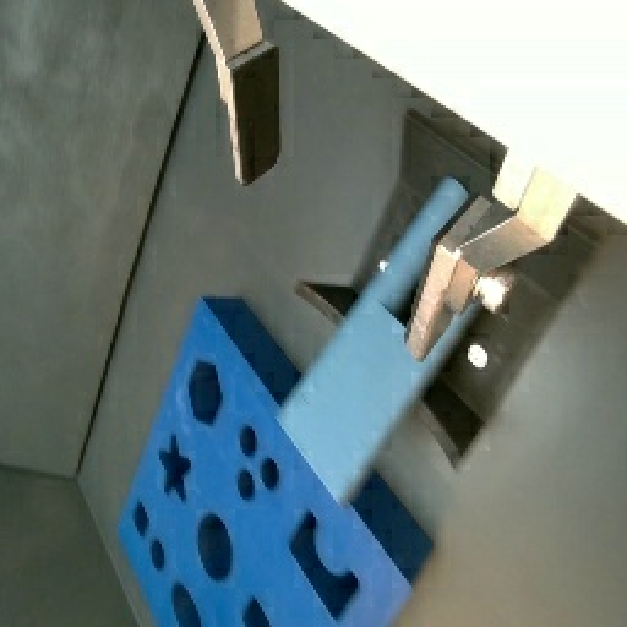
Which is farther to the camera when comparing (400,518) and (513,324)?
(400,518)

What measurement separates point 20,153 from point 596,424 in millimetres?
524

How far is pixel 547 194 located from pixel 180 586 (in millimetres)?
381

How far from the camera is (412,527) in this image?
0.267 metres

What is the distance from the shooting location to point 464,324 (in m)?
0.205

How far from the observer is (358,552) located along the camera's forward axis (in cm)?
24.5

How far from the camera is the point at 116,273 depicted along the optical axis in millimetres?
453

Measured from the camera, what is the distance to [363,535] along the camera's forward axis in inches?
9.56

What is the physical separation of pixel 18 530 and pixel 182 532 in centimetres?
29.2

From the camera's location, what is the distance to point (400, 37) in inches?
3.05

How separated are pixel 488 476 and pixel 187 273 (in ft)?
1.035

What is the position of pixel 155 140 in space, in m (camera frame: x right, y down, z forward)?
(-0.163, -0.142, 0.411)

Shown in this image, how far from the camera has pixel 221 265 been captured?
381 millimetres

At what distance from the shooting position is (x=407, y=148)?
0.251 m

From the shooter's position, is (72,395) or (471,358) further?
(72,395)

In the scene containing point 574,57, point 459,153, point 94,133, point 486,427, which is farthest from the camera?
point 94,133

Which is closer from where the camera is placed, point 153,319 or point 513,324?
point 513,324

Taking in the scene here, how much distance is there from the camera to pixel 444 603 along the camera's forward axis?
26.3 centimetres

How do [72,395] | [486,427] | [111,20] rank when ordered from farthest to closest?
[72,395], [111,20], [486,427]

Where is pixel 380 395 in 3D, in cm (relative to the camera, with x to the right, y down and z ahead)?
(3.9, 3.1, 20.0)

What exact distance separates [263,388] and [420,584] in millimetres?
155

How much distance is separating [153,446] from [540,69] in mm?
376

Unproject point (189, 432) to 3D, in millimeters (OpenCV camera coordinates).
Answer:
(-102, 76, 335)
